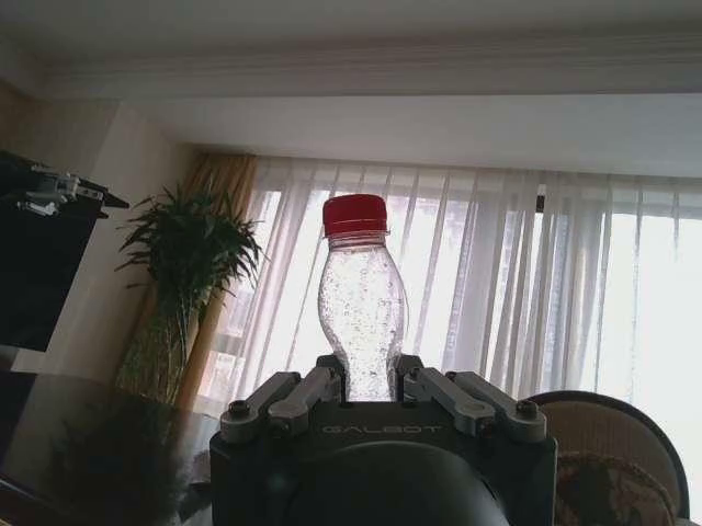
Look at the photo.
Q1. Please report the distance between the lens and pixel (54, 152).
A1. 8.4 feet or so.

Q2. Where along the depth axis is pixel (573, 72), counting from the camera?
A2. 5.5 feet from the camera.

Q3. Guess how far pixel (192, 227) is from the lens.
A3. Roughly 6.8 feet.

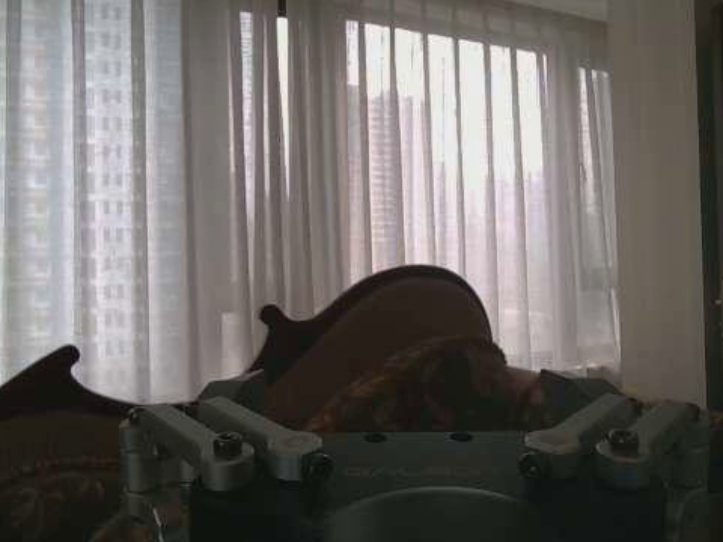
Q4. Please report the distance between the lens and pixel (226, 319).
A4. 7.4 feet or so.

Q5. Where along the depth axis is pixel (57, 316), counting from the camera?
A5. 6.6 feet from the camera.

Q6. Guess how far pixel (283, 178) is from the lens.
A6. Roughly 7.7 feet.

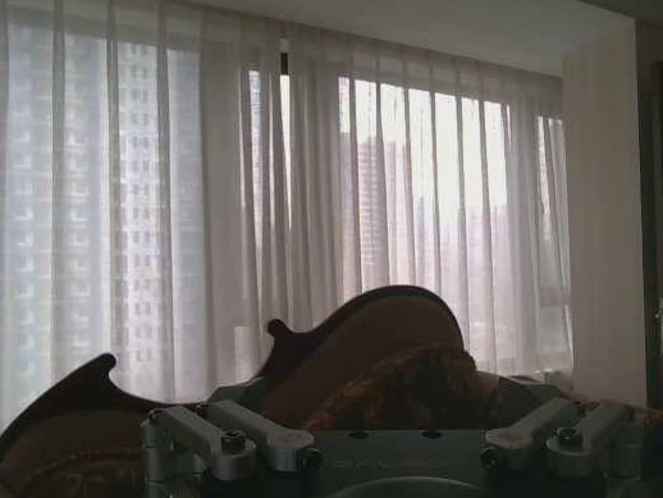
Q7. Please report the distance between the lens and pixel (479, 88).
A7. 9.5 feet or so.

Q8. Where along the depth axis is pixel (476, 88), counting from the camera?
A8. 9.5 feet from the camera.

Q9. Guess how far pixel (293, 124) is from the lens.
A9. Roughly 8.0 feet.

